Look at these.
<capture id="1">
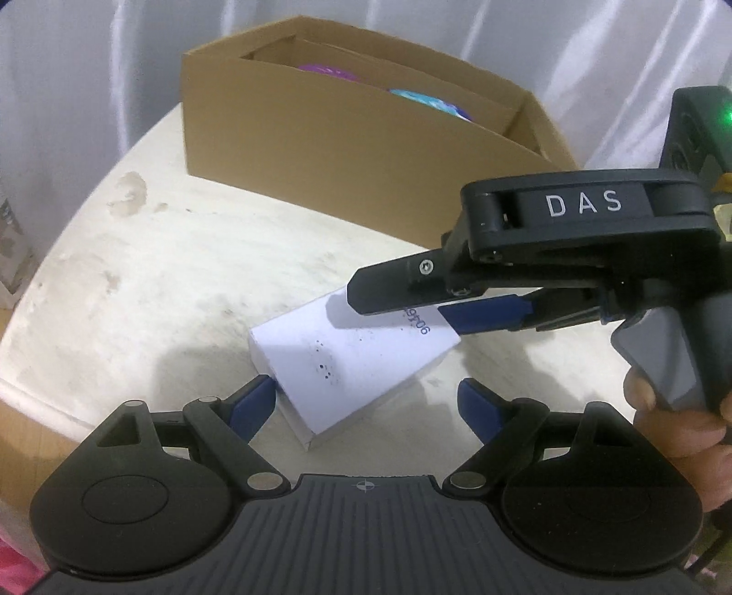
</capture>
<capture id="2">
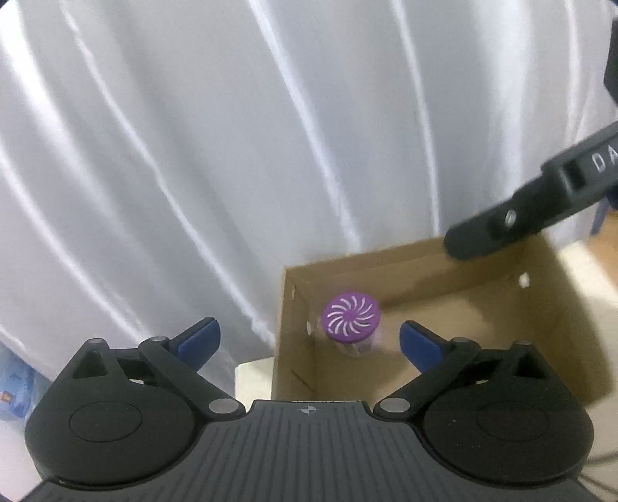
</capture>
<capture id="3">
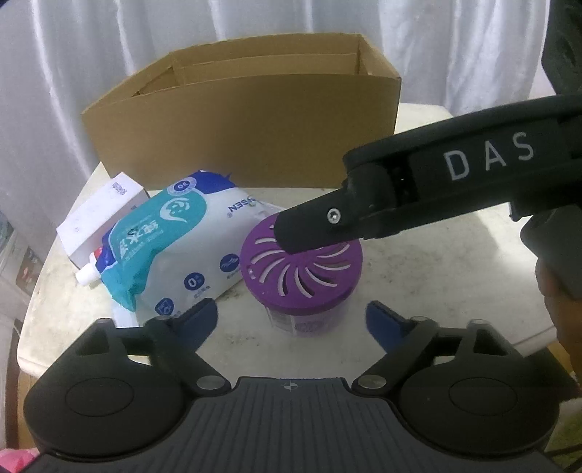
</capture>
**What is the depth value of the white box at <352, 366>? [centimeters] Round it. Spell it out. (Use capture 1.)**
fifteen centimetres

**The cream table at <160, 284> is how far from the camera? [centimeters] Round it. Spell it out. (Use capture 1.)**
twenty centimetres

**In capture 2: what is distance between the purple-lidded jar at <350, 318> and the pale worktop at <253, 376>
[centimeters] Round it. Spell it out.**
sixteen centimetres

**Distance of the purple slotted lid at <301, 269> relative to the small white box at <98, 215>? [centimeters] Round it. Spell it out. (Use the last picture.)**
nineteen centimetres

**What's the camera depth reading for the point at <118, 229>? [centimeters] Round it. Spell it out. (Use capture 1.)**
twenty-one centimetres

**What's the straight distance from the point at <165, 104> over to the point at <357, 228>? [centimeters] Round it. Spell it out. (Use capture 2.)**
twenty-seven centimetres

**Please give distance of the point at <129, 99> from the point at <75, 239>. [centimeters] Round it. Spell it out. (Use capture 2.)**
nineteen centimetres

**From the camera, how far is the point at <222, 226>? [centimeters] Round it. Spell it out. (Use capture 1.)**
twenty-four centimetres

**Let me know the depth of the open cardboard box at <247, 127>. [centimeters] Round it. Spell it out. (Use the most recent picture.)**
twenty-one centimetres

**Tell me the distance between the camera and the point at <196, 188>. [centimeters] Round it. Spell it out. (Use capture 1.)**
twenty-five centimetres

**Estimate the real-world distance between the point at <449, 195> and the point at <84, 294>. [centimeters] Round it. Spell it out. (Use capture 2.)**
fifty-six centimetres

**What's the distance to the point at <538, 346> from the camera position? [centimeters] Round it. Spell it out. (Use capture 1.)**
twenty-five centimetres

